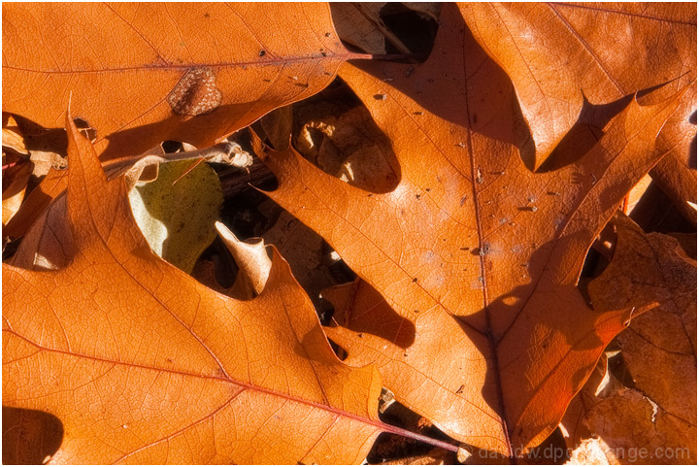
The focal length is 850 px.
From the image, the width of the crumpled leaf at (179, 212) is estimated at 0.023 m.
